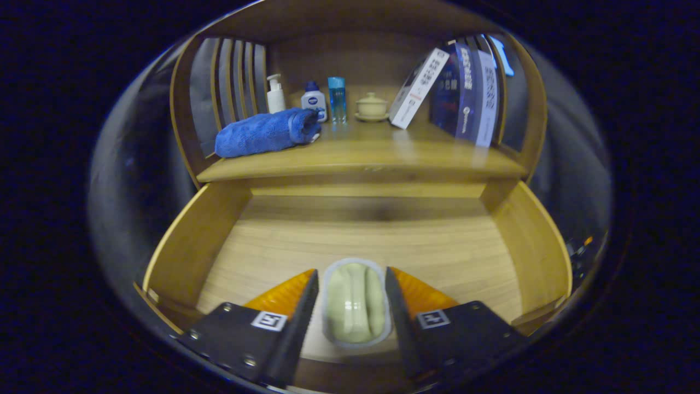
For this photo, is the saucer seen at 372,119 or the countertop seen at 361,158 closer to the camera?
the countertop
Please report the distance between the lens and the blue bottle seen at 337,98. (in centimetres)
35.3 centimetres
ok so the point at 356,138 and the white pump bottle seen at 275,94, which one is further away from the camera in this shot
the white pump bottle seen at 275,94
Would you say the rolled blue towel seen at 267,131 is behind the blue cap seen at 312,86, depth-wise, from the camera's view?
no
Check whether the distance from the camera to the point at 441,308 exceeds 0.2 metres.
no
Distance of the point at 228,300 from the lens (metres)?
0.168 metres
